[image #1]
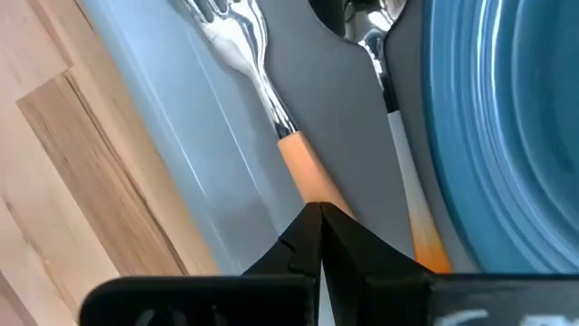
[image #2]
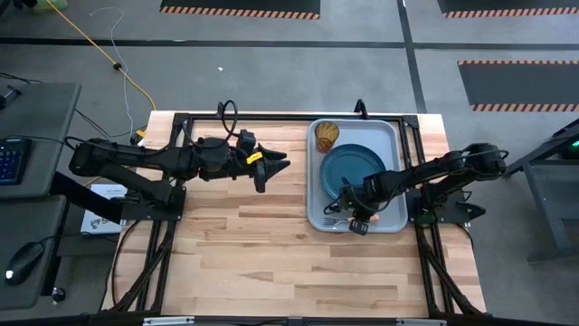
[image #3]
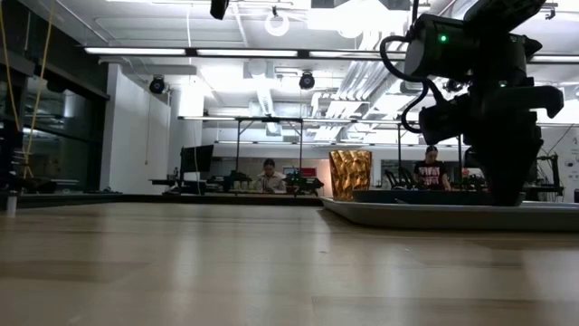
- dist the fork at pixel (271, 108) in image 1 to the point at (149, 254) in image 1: 10 centimeters
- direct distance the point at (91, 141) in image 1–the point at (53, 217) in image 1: 6 centimeters
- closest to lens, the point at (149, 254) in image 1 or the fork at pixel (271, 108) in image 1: the fork at pixel (271, 108) in image 1
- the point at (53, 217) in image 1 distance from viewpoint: 16 centimeters
